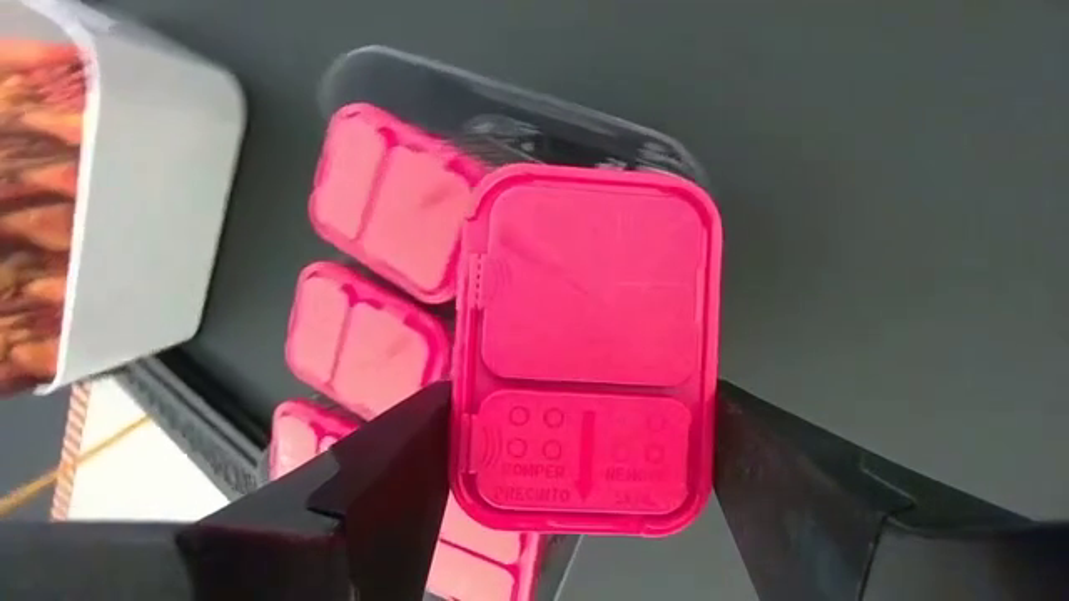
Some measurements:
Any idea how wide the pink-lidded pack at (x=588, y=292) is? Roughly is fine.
Approx. 45 mm
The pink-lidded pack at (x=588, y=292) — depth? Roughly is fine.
Approx. 92 mm
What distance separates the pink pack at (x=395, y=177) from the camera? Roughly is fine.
Approx. 168 mm
